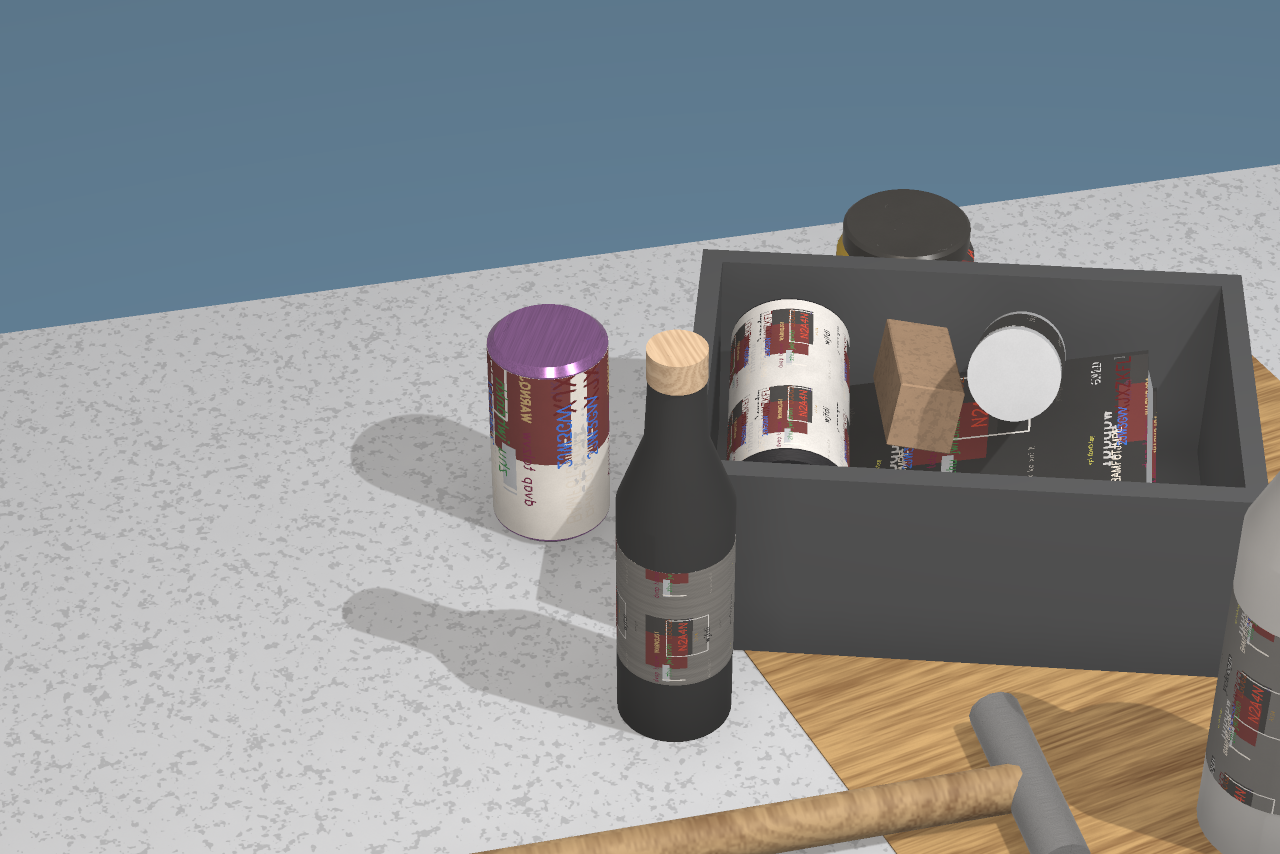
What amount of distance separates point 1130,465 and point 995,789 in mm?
206

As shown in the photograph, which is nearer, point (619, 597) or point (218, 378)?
point (619, 597)

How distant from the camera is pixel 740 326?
5.385 ft

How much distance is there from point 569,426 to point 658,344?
19.9 centimetres

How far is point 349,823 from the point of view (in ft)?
4.87

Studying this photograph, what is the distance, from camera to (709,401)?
62.46 inches

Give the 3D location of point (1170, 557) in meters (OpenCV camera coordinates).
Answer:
(0.272, 0.067, 1.518)

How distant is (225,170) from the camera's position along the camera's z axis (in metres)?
3.47

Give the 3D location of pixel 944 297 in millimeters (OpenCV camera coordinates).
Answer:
(171, -73, 1659)

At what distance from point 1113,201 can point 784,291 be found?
34.8 centimetres

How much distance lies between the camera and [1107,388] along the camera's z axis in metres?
1.62

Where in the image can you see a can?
(549, 422)

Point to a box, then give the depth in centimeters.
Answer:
(918, 386), 155.4 centimeters

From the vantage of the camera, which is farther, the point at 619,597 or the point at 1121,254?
the point at 1121,254

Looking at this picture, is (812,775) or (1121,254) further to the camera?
(1121,254)

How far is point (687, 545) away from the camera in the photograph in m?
1.45

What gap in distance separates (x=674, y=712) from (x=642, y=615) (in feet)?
0.21

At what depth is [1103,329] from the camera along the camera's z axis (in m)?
1.66

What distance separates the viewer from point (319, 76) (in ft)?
11.92
